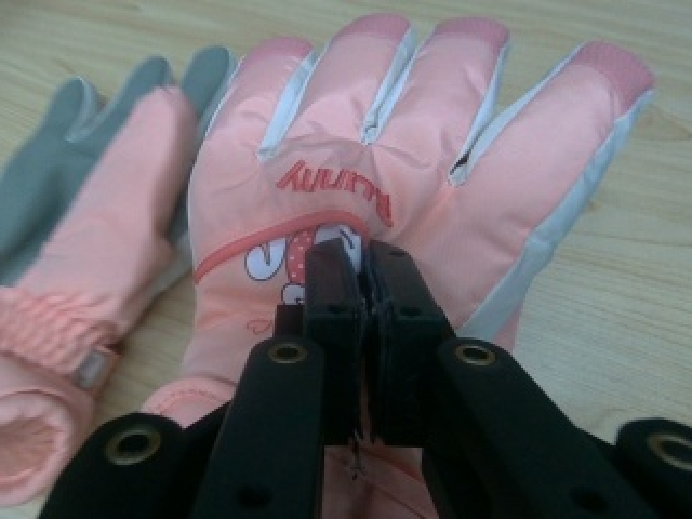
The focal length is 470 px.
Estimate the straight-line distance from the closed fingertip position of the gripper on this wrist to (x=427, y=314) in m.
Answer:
0.037

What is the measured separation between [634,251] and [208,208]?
199 millimetres

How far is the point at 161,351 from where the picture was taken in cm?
19.1

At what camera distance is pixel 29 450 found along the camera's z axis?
0.505 feet

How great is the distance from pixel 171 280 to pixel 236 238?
7.6 cm

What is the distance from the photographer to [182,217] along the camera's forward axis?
0.619 feet

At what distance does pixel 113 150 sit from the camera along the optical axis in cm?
17.9

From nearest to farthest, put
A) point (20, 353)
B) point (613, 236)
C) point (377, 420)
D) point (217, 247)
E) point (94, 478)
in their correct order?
point (94, 478) → point (377, 420) → point (217, 247) → point (20, 353) → point (613, 236)

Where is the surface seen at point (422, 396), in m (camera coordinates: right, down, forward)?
(0.013, 0.023, 0.079)

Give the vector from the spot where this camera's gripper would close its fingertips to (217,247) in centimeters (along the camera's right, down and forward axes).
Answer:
(-3.6, -1.0, 2.0)

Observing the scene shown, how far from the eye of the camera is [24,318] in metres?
0.158

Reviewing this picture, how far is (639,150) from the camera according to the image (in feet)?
0.847

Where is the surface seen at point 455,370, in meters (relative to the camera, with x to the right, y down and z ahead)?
(0.015, 0.016, 0.069)

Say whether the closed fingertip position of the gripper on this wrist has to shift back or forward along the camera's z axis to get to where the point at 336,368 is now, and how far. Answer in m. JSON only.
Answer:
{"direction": "back", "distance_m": 0.034}

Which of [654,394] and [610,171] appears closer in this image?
[654,394]

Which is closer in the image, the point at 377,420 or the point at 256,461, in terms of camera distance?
the point at 256,461

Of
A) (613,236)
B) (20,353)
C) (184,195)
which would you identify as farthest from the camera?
(613,236)

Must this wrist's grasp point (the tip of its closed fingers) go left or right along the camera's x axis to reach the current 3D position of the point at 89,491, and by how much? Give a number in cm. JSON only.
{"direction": "left", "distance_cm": 2.6}

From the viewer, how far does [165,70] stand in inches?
9.81

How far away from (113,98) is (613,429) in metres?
0.288

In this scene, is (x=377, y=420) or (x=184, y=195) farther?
(x=184, y=195)

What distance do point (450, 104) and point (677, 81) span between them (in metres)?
0.209

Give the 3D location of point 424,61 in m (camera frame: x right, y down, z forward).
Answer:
(0.028, -0.071, 0.170)

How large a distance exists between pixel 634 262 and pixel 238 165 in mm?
189

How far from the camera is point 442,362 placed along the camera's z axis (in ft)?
0.235

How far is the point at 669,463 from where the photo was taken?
5.5 centimetres

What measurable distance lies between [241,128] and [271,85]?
23mm
